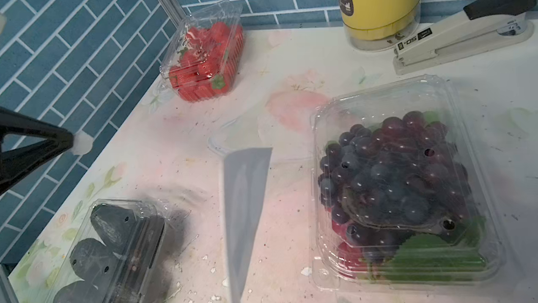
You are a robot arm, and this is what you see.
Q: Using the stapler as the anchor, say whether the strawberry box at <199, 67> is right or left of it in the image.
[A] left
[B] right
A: [A] left
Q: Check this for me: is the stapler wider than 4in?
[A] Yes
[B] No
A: [B] No
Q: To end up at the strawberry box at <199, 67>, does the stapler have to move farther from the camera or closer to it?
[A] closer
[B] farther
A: [B] farther
